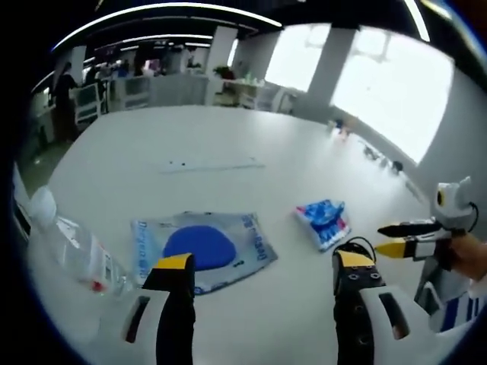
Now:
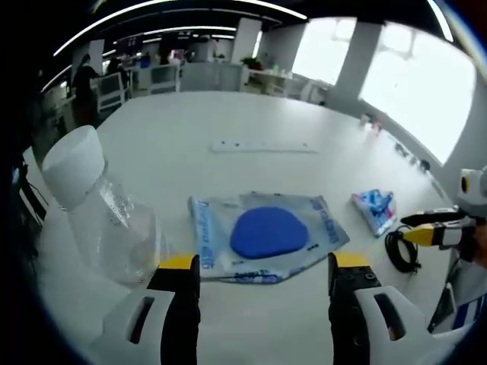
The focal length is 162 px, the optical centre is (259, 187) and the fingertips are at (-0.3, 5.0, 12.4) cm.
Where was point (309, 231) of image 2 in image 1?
[236, 248]
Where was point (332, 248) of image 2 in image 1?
[260, 265]
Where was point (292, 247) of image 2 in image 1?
[218, 263]
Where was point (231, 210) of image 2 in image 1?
[166, 229]
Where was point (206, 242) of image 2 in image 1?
[143, 256]
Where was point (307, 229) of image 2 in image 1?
[235, 246]
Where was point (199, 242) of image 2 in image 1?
[137, 257]
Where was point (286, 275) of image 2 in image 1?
[209, 289]
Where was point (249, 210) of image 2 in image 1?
[181, 229]
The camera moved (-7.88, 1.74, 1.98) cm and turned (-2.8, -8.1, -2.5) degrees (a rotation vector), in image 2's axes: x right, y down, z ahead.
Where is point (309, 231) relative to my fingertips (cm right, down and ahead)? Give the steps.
In image 1: (236, 248)
Lens distortion: too large to triangulate
Depth: about 22.5 cm
Right of the camera: about 7.4 cm
Down from the camera: about 6.5 cm
Offset = (right, down, depth) - fingertips = (7.4, 6.5, 22.5) - (-0.3, 5.0, 12.4) = (7.7, 1.5, 10.1) cm
Is that point where the fingertips would close? no
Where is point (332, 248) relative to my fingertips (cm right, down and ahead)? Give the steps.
In image 1: (260, 265)
Lens distortion: too large to triangulate
Depth: about 20.8 cm
Right of the camera: about 10.8 cm
Down from the camera: about 8.9 cm
Offset = (right, down, depth) - fingertips = (10.8, 8.9, 20.8) - (-0.3, 5.0, 12.4) = (11.1, 3.9, 8.4) cm
Is that point where the fingertips would close? no
